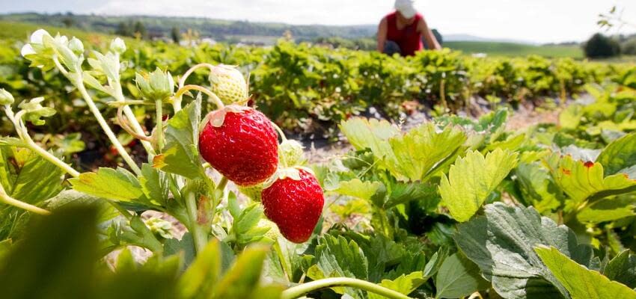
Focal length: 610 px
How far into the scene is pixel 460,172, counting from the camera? Looks like 315 mm.
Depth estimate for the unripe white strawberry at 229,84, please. 301 mm from the camera.
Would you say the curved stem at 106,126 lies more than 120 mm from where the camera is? yes
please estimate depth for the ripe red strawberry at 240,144 It's 261 mm away.
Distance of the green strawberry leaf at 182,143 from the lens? 244 mm from the camera.
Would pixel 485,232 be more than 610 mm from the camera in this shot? no
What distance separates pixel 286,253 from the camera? Estimated at 331 mm.
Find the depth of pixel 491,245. The depth is 300 mm.
